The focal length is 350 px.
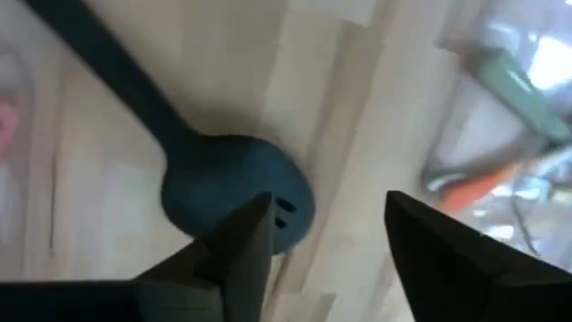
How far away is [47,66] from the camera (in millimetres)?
158

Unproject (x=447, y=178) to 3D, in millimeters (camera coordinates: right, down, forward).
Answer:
(108, 12, 233)

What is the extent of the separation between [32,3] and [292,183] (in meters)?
0.13

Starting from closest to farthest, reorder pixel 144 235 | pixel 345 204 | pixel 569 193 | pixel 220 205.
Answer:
1. pixel 220 205
2. pixel 144 235
3. pixel 345 204
4. pixel 569 193

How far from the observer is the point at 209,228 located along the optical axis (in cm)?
18.5

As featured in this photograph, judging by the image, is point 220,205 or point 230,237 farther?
point 220,205

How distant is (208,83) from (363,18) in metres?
0.09

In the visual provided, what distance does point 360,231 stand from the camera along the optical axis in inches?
9.49

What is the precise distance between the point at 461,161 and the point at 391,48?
0.10 m

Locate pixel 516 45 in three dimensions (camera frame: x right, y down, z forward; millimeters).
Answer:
(137, -68, 199)

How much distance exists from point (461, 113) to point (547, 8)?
7.6 cm

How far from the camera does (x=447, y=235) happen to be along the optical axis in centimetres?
7.2

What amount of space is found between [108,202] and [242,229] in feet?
0.46

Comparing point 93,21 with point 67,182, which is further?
point 67,182

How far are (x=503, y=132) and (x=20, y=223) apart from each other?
0.29 metres

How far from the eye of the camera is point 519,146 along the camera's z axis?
232mm

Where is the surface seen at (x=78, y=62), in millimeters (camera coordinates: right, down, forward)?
(-92, -44, 159)

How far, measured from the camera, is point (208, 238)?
7.8 cm

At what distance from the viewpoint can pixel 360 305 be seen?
27.6 centimetres

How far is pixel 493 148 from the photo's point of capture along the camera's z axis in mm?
229

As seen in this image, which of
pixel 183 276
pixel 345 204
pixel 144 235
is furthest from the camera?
pixel 345 204

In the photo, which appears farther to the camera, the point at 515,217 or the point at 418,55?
the point at 515,217

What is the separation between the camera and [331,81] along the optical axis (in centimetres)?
18.8
